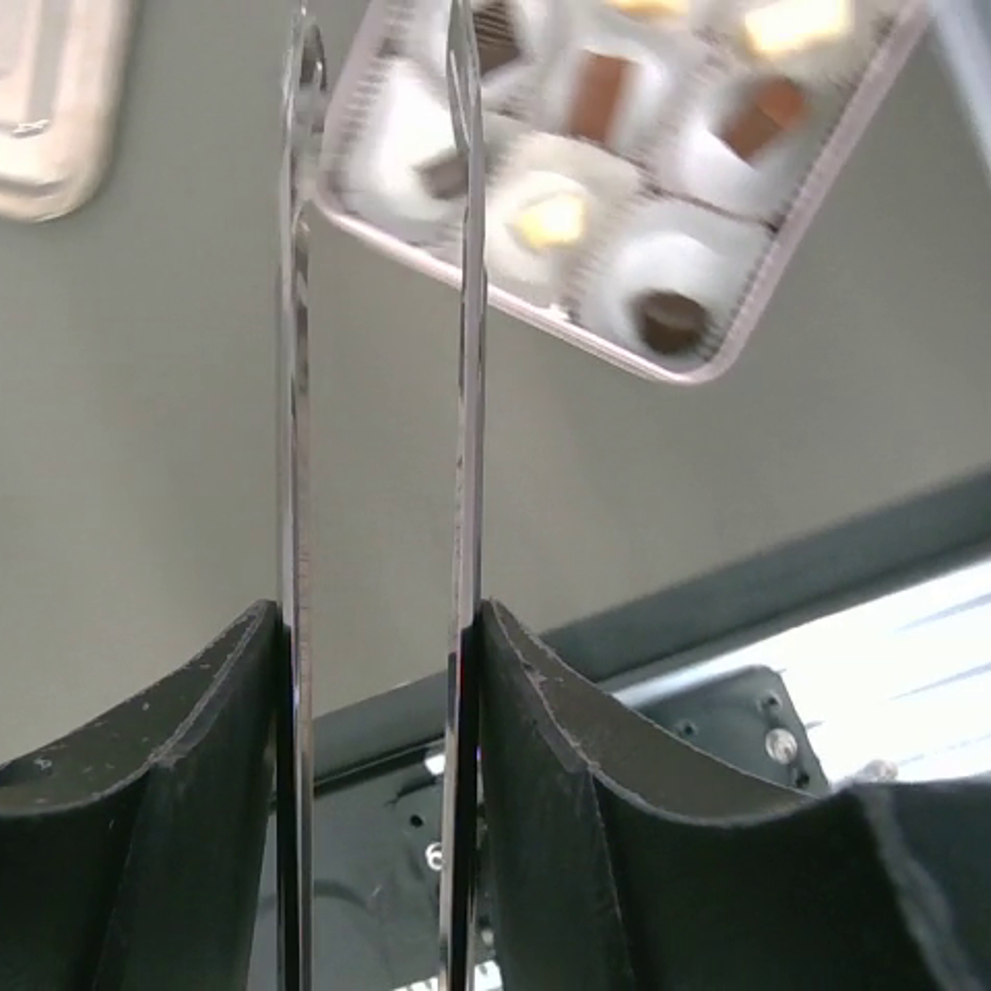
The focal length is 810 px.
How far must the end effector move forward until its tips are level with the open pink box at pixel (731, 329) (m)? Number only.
0.175

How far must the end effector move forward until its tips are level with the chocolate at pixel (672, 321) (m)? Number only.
0.201

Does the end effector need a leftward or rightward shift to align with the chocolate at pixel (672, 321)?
right

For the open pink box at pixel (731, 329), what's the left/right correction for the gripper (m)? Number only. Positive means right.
0.136

